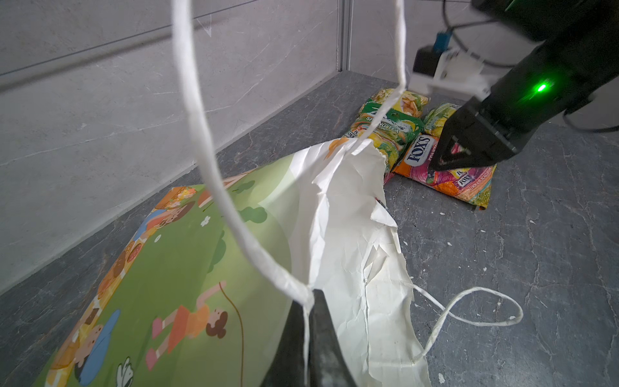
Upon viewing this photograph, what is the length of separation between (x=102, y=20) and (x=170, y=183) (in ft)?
0.838

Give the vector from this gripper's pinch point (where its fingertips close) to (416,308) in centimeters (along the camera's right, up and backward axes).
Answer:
(13.3, -9.3, -17.4)

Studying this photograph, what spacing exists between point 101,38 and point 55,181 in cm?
21.6

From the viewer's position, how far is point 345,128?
20.63 inches

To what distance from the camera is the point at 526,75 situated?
19.5 cm

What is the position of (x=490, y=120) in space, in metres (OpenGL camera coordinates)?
(0.186, 0.060, -0.222)

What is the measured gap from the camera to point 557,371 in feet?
0.730

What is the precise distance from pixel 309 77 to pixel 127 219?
575mm

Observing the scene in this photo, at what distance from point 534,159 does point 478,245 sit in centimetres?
24.7

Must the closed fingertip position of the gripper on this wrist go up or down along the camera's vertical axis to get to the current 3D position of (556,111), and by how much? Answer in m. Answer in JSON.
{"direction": "up", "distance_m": 0.111}

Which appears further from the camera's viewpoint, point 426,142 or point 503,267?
point 426,142

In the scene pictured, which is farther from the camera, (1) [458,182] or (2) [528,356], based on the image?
(1) [458,182]

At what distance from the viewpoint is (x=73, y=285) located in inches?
12.52

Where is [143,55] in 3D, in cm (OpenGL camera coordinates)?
(-27.5, 19.7, -35.8)

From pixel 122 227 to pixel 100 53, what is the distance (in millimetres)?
259

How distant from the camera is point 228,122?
526 mm

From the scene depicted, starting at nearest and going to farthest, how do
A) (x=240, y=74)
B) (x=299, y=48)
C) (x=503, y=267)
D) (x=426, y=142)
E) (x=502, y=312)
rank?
1. (x=502, y=312)
2. (x=503, y=267)
3. (x=426, y=142)
4. (x=240, y=74)
5. (x=299, y=48)

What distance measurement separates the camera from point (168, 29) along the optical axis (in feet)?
1.210

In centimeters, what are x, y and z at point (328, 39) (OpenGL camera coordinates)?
(6.0, 42.2, -67.8)

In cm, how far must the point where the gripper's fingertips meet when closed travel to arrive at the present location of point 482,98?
26.5

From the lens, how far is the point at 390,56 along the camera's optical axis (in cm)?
67.8

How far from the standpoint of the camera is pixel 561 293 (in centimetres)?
26.6

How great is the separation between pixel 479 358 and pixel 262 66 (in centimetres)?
61.7

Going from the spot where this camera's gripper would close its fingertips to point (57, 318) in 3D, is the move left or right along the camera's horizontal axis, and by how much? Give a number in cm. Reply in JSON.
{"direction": "left", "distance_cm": 33.6}

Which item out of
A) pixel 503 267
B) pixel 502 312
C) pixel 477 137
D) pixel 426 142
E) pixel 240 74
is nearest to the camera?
pixel 477 137

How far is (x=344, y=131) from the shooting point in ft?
1.696

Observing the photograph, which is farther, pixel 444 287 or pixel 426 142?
pixel 426 142
